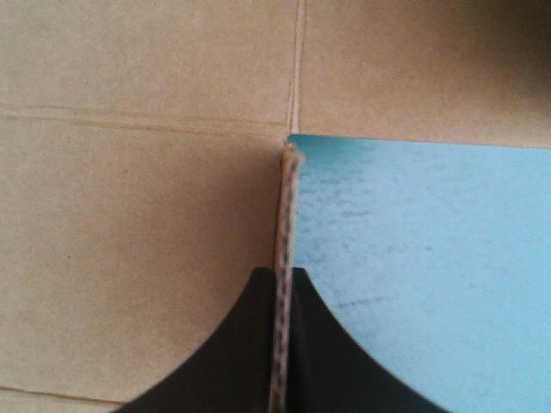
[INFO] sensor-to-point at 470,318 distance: 23.7 centimeters
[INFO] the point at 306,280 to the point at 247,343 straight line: 3.2 centimeters
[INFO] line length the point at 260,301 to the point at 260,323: 0.9 centimeters
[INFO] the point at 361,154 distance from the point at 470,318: 11.0 centimeters
